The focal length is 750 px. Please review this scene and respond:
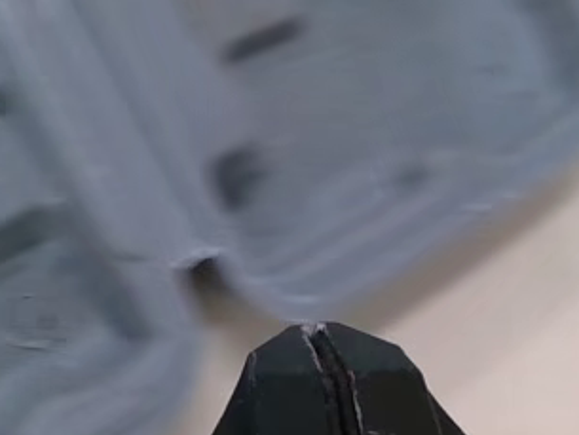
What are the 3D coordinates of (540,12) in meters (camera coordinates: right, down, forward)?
(0.060, -0.049, 0.188)

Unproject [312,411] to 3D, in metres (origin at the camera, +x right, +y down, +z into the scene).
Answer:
(0.002, 0.019, 0.071)

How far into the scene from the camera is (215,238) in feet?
0.423

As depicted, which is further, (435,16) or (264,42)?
(435,16)

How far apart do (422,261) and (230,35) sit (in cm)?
5.8

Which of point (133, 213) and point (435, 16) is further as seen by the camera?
point (435, 16)

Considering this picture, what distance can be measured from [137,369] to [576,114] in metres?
0.127

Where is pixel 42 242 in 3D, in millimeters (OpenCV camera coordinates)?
(-39, 4, 115)

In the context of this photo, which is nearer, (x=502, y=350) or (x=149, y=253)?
(x=149, y=253)

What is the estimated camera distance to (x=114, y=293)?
0.119m

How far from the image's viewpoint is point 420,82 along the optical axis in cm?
16.4

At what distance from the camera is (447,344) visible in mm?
152

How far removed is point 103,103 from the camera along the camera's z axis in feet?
0.408

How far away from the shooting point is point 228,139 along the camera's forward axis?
13.5 centimetres

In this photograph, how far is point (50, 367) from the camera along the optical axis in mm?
112

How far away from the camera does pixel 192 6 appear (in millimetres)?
138

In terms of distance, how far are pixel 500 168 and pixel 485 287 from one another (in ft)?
0.092

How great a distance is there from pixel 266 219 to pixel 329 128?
25mm

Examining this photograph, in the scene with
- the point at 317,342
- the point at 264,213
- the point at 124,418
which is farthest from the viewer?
the point at 264,213

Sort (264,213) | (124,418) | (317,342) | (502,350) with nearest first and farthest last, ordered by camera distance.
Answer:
(317,342) < (124,418) < (264,213) < (502,350)

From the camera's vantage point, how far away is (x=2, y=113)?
0.116m

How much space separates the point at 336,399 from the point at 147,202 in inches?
2.45

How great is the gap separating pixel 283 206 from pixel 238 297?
0.79 inches
